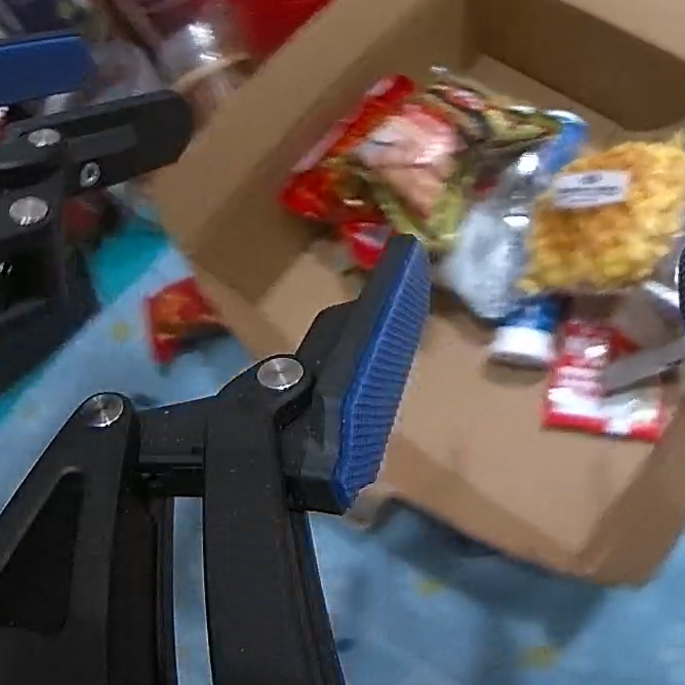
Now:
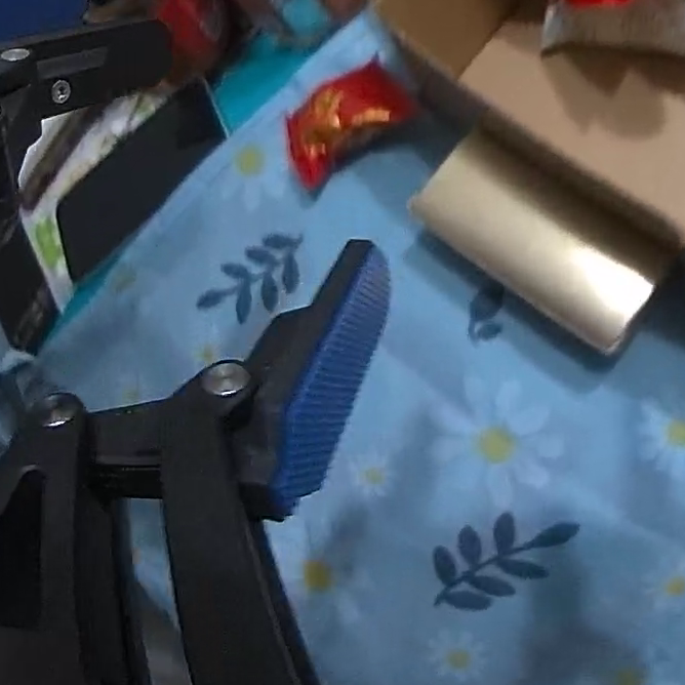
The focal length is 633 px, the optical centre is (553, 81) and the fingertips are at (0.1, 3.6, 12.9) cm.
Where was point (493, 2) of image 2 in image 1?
[299, 230]
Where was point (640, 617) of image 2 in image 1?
out of view
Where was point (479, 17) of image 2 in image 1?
[283, 246]
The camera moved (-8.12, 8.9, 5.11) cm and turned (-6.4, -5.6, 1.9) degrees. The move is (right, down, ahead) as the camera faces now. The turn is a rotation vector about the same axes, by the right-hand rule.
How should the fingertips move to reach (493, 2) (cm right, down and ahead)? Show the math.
Same point in image 1: (299, 230)
Lens distortion: too large to triangulate
Depth by eye ~ 31.1 cm
Right of the camera = (x - centre x) * depth / focal length = (493 - 553) * 31.1 / 633 = -2.9 cm
Down from the camera = (y - centre y) * depth / focal length = (2 - 81) * 31.1 / 633 = -3.9 cm
From the fingertips = (right, down, depth) - fingertips = (-2.9, -3.9, 31.1) - (0.1, 3.6, 12.9) = (-3.0, -7.5, 18.2) cm
Between the fingers? no
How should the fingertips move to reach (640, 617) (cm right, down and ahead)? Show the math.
Same point in image 1: out of view, so can't triangulate
Depth by eye ~ 18.1 cm
Right of the camera ~ 3.4 cm
Down from the camera ~ 21.2 cm
From the fingertips = (right, down, depth) - fingertips = (3.4, 21.2, 18.1) - (0.1, 3.6, 12.9) = (3.3, 17.6, 5.2) cm
Between the fingers? no
